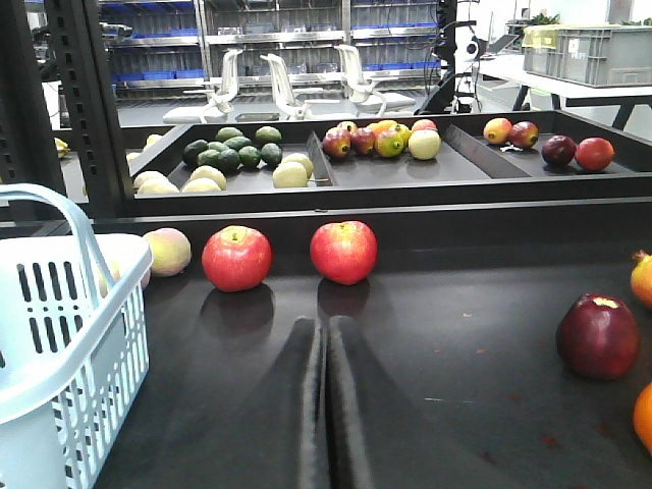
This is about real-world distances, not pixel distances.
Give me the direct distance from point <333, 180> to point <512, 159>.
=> About 0.548 meters apart.
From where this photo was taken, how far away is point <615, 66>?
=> Its depth is about 2.013 meters.
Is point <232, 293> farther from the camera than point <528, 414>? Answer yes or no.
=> Yes
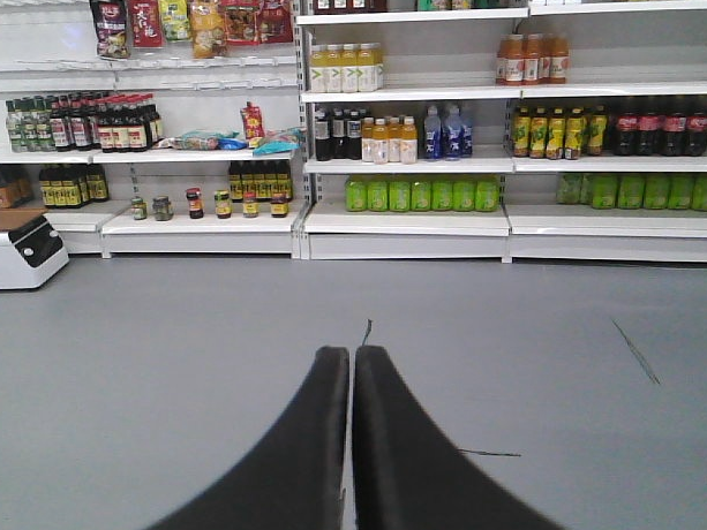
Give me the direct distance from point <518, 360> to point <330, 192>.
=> About 1.416 meters apart.
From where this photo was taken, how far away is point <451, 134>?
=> Its depth is about 2.423 meters.
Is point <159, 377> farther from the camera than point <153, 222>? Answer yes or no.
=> No
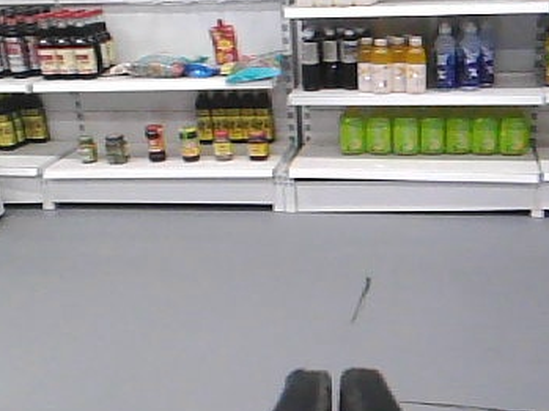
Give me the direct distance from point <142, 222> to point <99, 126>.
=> About 0.603 meters apart.
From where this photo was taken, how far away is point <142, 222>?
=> Its depth is about 2.853 meters.
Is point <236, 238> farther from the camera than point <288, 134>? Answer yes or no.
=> No
